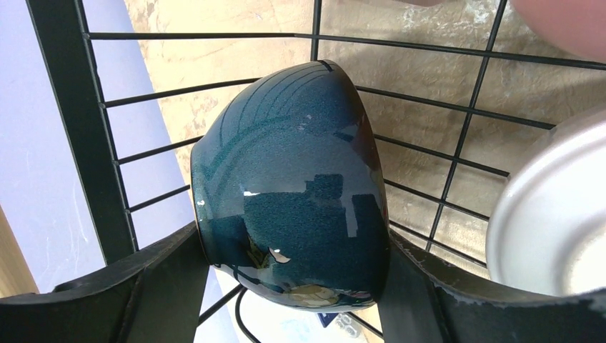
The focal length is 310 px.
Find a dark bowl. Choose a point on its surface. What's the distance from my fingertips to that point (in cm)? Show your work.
Where the fingertips would meet: pixel (291, 224), depth: about 14.8 cm
Dark bowl: pixel (289, 187), depth: about 9.9 cm
Forward = object depth - fingertip depth = 9.9 - 14.8 = -4.9 cm
Right of the fingertips: about 0.2 cm
Down from the fingertips: about -2.0 cm
Total distance = sqrt(forward^2 + right^2 + down^2) = sqrt((-4.9)^2 + 0.2^2 + (-2.0)^2) = 5.3 cm
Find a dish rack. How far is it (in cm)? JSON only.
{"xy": [66, 38], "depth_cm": 11.0}
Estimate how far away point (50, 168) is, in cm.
32.3
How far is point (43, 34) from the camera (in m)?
0.107
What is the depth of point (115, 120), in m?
0.366
